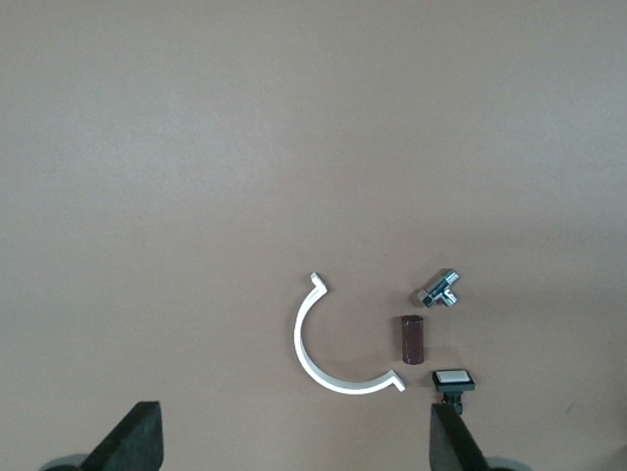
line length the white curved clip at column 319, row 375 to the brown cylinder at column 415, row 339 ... 13.9 centimetres
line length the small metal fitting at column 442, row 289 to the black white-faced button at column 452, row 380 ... 12.7 centimetres
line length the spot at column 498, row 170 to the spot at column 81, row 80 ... 54.9 centimetres
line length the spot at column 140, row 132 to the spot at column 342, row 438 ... 50.1 centimetres
